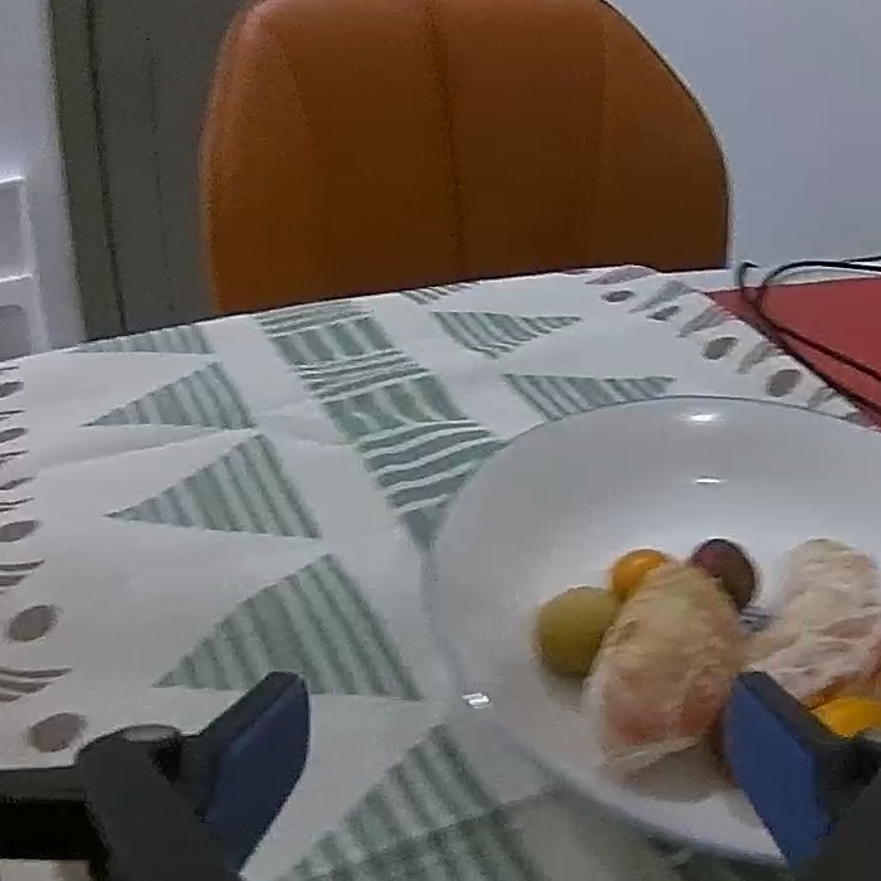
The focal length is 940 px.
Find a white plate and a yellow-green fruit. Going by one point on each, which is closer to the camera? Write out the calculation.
White plate: pixel (668, 476), depth ≈ 34.1 cm
Yellow-green fruit: pixel (570, 624), depth ≈ 26.8 cm
Compare the depths: 26.8 < 34.1
Answer: yellow-green fruit
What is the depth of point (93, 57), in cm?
135.8
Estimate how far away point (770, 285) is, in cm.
58.4
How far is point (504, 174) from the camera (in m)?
0.797
